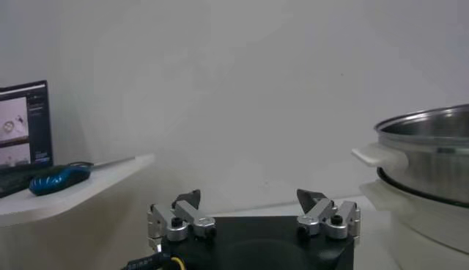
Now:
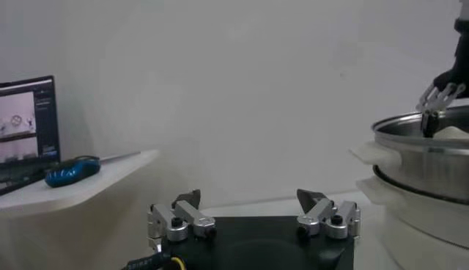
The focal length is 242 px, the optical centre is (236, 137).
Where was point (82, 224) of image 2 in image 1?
[77, 232]
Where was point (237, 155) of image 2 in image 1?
[236, 159]
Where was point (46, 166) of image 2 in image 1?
[36, 173]
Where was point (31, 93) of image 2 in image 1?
[23, 99]
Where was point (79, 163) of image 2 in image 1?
[66, 169]
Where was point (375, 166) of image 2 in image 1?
[379, 168]
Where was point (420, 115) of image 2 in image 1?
[427, 114]
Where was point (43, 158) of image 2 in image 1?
[35, 165]
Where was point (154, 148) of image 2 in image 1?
[150, 153]
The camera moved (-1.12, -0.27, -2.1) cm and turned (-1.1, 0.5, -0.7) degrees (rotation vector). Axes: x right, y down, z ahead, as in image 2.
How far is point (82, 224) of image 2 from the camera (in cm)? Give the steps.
Same point in image 1: (77, 232)
Lens distortion: small
With the camera's turn undone = (77, 232) rotated by (1.1, -0.5, 0.7) degrees = (74, 225)
Disparity in x = 74 - 82 = -8 px, too small to triangulate
Depth ≈ 80.2 cm
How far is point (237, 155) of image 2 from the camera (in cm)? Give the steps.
Same point in image 1: (236, 159)
Lens distortion: small
With the camera's turn undone = (236, 159) rotated by (1.1, -0.5, 0.7) degrees = (234, 154)
Disparity in x = 234 - 237 = -3 px, too small to triangulate
Depth ≈ 69.9 cm
